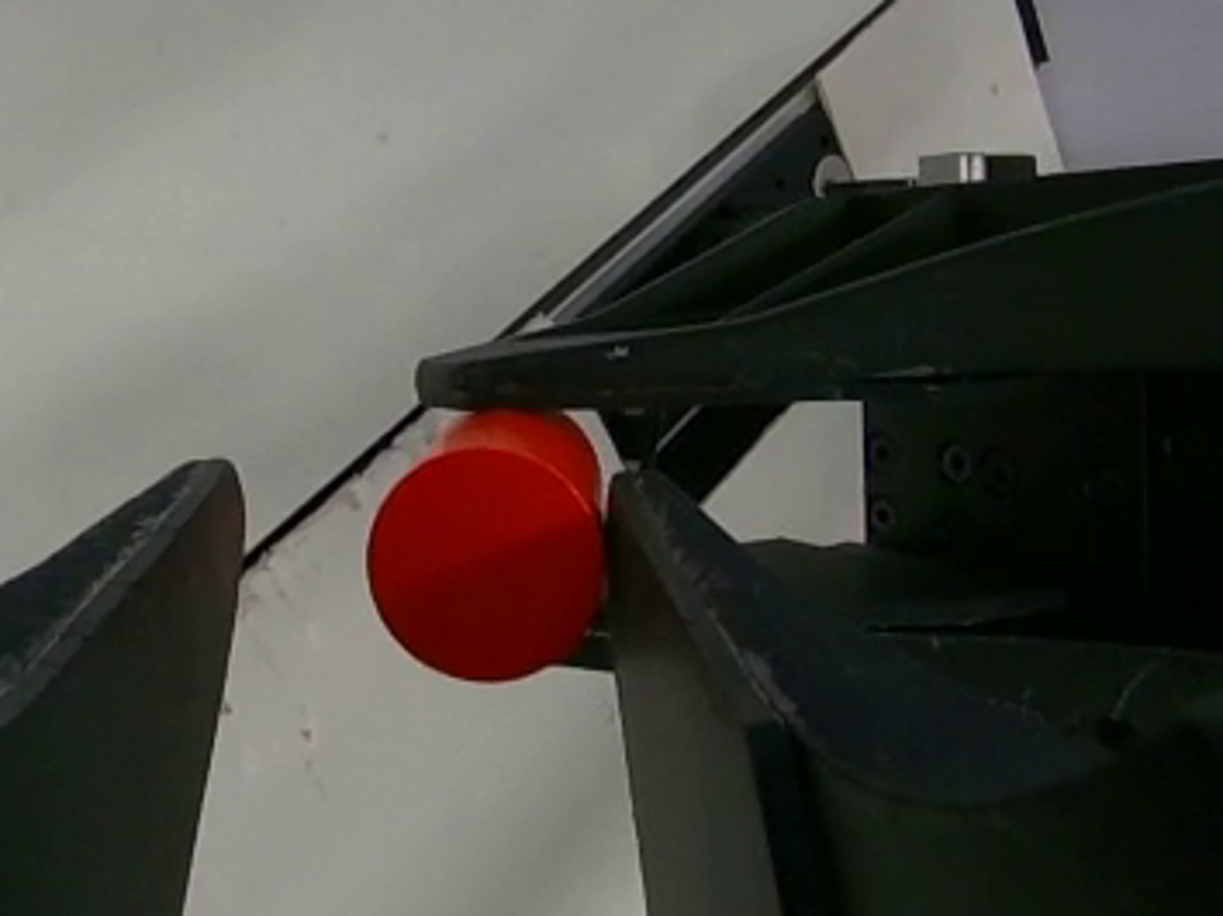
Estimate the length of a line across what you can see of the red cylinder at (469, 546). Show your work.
Actual size ≈ 2.3 cm
Endpoints: (367, 546), (602, 546)
Size in pixels = 602 − 367 = 235 px
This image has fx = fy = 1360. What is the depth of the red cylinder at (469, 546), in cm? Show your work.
Depth = focal length × actual size ÷ size in pixels = 1360 × 2.3 ÷ 235 = 13.3 cm
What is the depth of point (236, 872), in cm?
47.1
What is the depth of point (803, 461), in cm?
66.6
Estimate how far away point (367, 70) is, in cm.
49.0
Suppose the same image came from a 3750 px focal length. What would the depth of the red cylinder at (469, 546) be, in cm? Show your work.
Depth = focal length × actual size ÷ size in pixels = 3750 × 2.3 ÷ 235 = 36.7 cm
